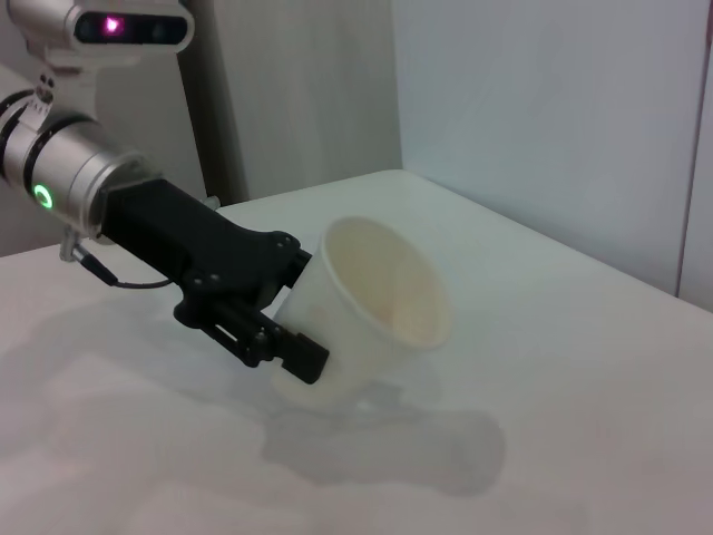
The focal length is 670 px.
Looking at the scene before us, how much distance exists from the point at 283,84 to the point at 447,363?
3.500 ft

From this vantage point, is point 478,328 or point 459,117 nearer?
point 478,328

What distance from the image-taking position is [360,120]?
1.118m

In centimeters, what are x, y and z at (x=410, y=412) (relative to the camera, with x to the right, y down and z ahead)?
(2.7, 8.4, 39.4)

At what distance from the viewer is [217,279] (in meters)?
0.316

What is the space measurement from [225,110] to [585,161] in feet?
4.715

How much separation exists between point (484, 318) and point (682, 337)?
129 millimetres

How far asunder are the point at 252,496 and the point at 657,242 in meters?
0.347

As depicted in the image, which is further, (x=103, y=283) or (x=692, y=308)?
(x=103, y=283)

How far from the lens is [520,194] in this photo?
63.0 cm

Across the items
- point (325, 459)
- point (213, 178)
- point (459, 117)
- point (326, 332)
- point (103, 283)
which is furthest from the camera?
point (213, 178)

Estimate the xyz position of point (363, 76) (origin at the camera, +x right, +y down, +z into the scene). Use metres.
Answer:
(-0.001, -0.304, 1.066)

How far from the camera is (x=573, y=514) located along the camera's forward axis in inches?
12.57

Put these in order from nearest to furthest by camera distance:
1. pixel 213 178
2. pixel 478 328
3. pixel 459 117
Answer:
pixel 478 328, pixel 459 117, pixel 213 178

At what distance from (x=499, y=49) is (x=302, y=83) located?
75.0 centimetres

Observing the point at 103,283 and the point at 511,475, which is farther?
the point at 103,283

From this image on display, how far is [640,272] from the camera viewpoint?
52.9 centimetres

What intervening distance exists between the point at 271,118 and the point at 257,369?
1.156 meters

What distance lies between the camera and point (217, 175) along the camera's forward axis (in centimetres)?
211.8

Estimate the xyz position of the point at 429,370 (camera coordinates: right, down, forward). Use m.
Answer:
(0.042, 0.065, 0.432)

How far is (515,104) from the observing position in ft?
1.968

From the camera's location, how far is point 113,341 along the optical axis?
1.605 ft

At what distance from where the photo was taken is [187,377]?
44.2 centimetres
